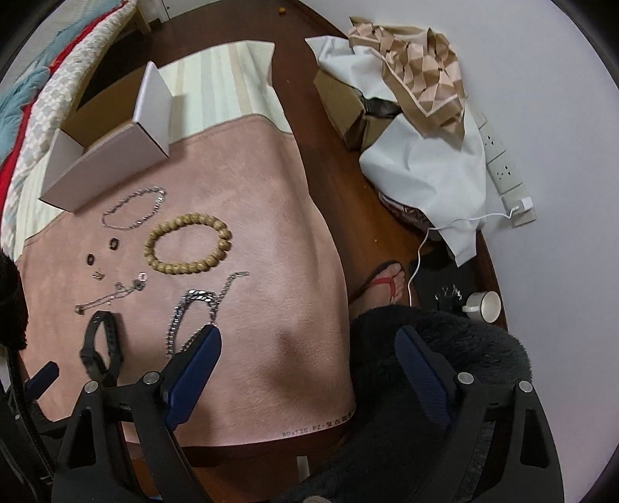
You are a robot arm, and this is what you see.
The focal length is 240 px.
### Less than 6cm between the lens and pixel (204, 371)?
nope

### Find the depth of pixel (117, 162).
17.4cm

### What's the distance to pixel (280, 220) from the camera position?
20.4cm

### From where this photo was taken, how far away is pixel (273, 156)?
21.5cm

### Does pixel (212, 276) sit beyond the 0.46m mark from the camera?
nope

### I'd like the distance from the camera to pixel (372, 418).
17.5cm

